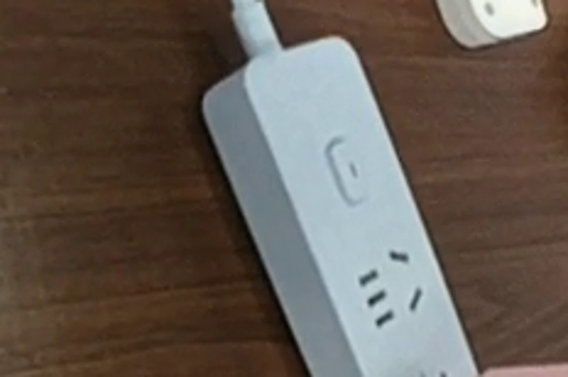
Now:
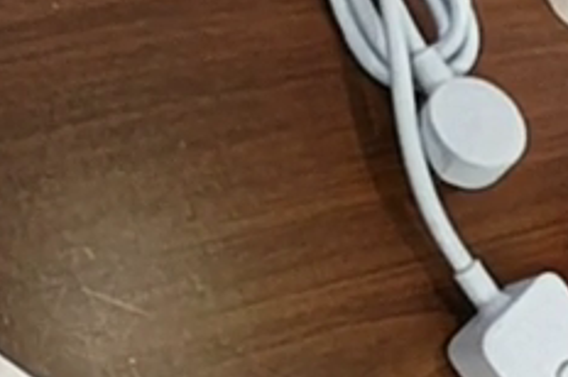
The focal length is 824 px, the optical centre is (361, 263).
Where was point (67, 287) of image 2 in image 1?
out of view
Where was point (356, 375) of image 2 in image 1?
out of view
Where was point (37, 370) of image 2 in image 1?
out of view
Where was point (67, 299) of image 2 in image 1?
out of view
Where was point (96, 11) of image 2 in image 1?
out of view
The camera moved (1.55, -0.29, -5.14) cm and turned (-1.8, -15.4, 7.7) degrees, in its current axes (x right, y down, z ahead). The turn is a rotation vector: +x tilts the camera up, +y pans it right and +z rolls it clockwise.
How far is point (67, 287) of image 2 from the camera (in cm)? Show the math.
In image 1: out of view, so can't triangulate
Depth ≈ 23.5 cm
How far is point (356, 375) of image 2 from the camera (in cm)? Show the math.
In image 1: out of view, so can't triangulate
Depth ≈ 27.2 cm
